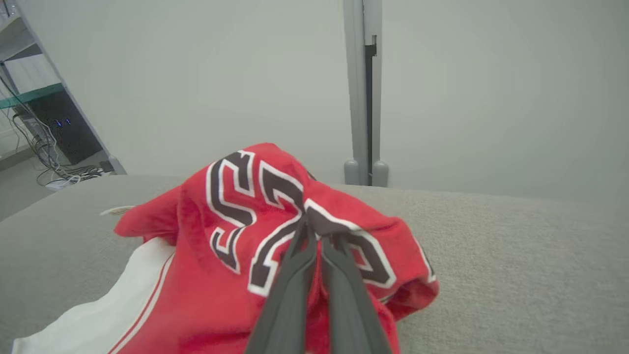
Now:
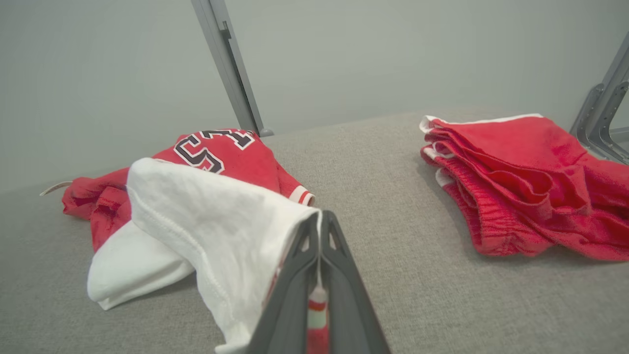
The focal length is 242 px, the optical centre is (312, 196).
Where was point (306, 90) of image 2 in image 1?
[449, 128]
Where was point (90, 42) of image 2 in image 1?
[231, 44]
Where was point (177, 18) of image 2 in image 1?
[322, 28]
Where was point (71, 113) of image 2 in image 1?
[198, 109]
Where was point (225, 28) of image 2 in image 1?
[372, 44]
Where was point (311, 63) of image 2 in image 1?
[468, 97]
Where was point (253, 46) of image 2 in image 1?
[399, 68]
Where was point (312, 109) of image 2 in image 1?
[448, 151]
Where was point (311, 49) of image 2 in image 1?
[475, 81]
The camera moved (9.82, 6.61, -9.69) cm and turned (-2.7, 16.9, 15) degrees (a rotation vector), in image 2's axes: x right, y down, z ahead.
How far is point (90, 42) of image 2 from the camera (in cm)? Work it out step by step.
In image 1: (231, 44)
Lens distortion: too large to triangulate
Depth ≈ 54.9 cm
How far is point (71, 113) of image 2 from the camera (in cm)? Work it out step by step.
In image 1: (198, 109)
Lens distortion: too large to triangulate
Depth ≈ 65.3 cm
